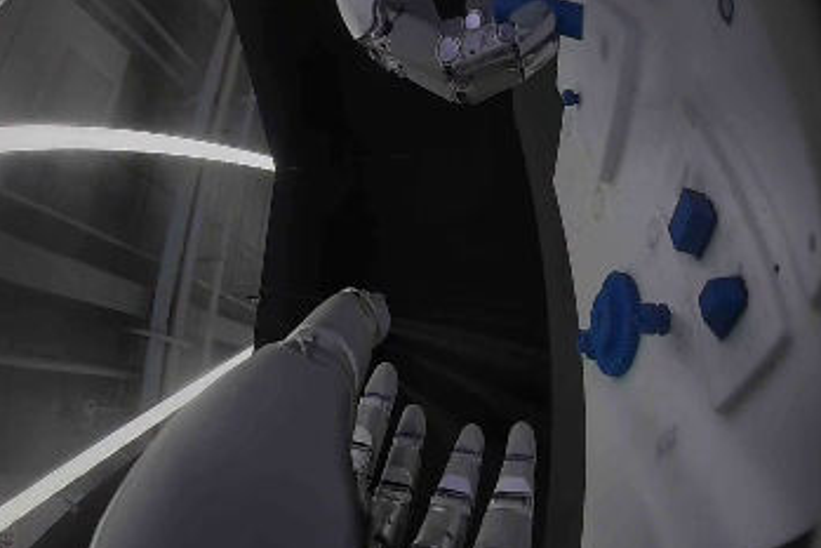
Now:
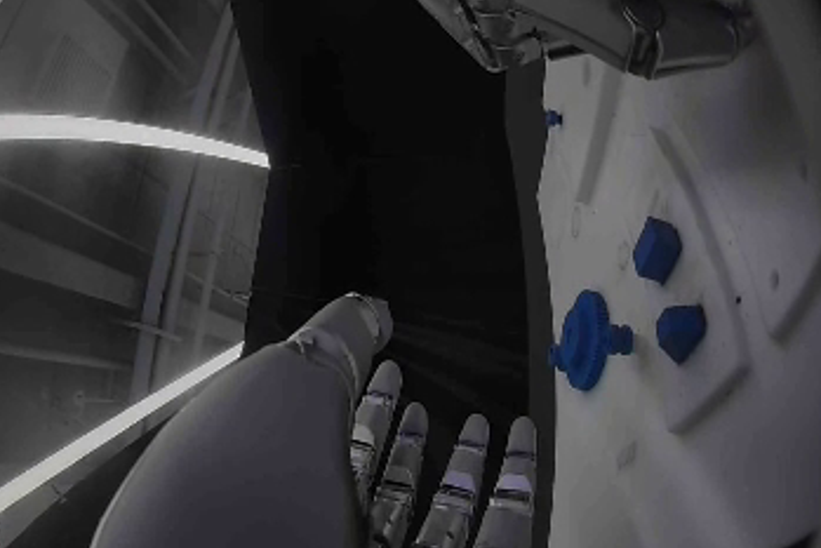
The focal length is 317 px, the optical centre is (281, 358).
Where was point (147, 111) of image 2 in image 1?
[150, 119]
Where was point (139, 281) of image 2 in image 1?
[147, 288]
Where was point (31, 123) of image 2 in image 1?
[35, 134]
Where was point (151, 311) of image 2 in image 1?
[160, 318]
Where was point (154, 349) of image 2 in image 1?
[163, 356]
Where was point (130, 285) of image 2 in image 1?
[138, 293]
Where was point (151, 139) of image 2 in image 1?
[155, 147]
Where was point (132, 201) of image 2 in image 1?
[138, 209]
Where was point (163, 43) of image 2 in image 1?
[164, 51]
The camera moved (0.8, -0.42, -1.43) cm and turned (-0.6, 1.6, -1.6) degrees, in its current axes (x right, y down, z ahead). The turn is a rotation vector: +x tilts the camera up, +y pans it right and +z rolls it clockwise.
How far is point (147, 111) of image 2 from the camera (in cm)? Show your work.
In image 1: (150, 119)
Lens distortion: too large to triangulate
Estimated depth ~ 211.7 cm
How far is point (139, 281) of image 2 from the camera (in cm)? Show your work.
In image 1: (147, 288)
Lens distortion: too large to triangulate
Estimated depth ~ 221.6 cm
